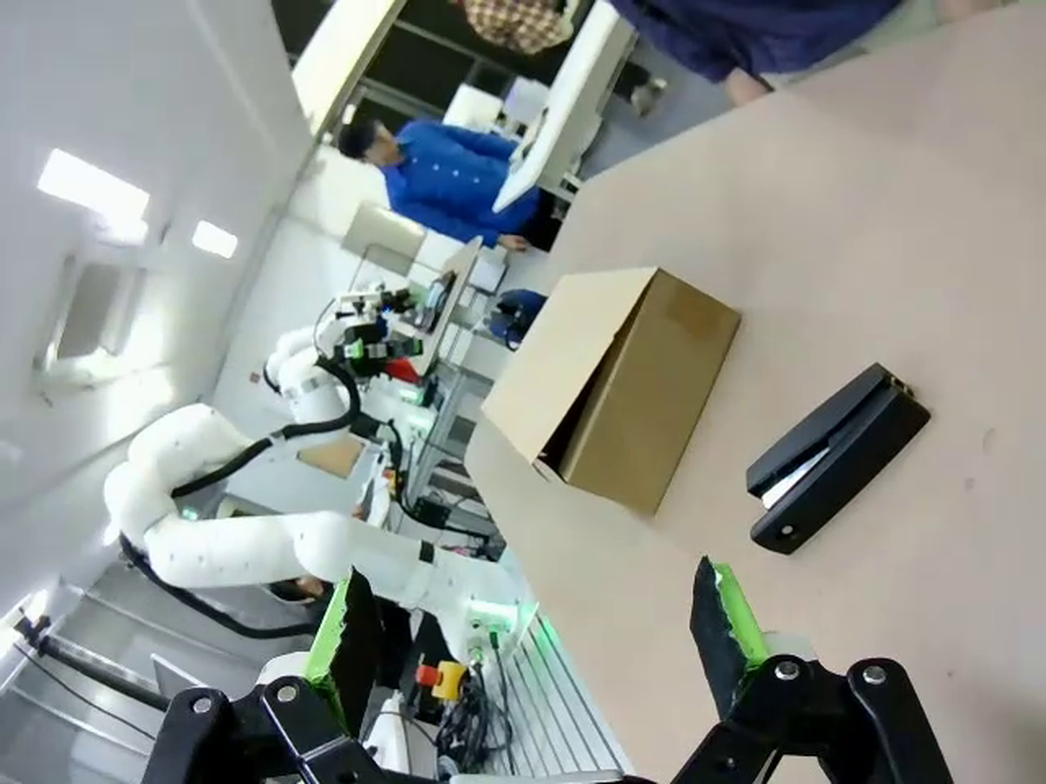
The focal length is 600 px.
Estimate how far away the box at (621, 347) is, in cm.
46.2
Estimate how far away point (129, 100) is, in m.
1.997
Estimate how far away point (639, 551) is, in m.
0.478
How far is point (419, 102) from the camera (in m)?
5.714
